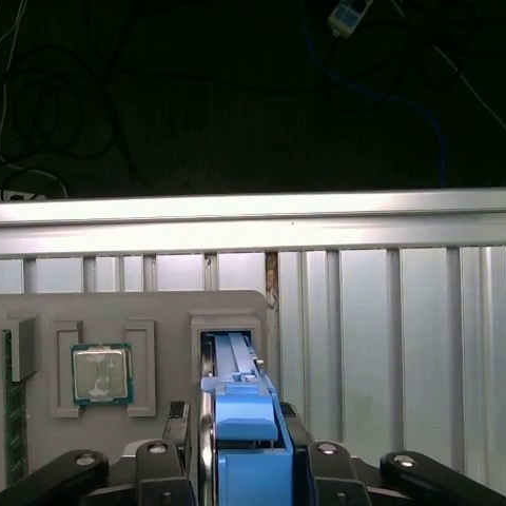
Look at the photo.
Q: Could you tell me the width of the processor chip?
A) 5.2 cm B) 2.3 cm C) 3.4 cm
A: C) 3.4 cm
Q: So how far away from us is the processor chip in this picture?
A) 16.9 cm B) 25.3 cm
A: B) 25.3 cm
